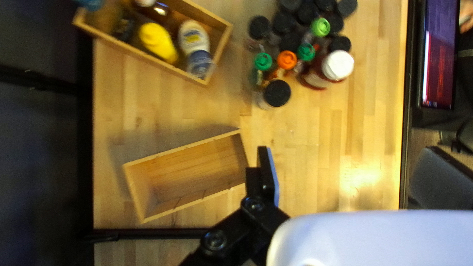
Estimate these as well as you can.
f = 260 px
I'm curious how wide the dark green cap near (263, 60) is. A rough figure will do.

33 mm

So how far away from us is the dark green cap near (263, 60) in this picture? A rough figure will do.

477 mm

